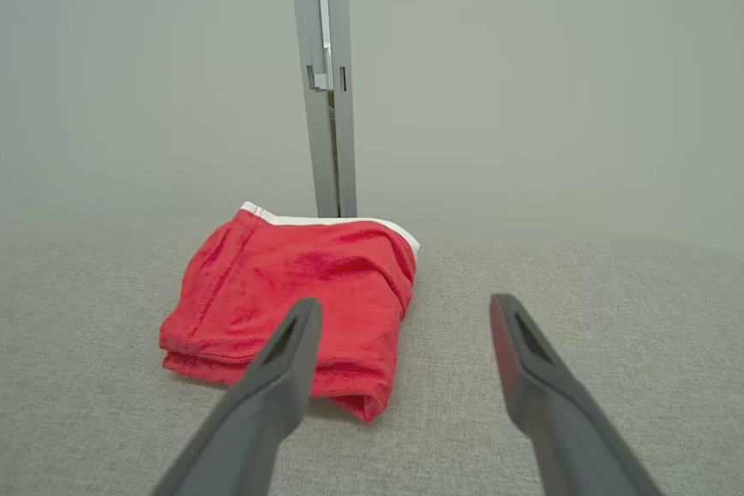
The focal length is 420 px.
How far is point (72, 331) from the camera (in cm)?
29.7
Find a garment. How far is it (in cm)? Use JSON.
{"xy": [271, 260], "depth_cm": 30.3}
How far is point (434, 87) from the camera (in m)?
0.663
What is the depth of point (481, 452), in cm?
22.3
